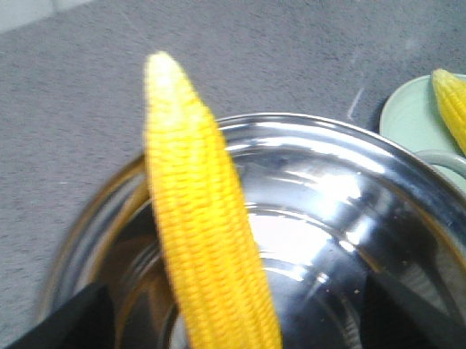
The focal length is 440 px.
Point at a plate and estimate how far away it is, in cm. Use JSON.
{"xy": [410, 121], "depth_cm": 43.8}
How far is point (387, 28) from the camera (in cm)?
51.8
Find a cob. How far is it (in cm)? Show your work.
Position in the image: (217, 279)
Edges: (160, 239), (247, 215)
Apparent span = √((247 − 160)² + (239 − 215)²) = 90 px
True span ≈ 4.4 cm
Distance from the camera = focal length × true span ÷ apparent span = 440 × 4.4 ÷ 90 = 21.5 cm
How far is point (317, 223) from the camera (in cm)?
30.0
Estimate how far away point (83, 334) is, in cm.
10.2
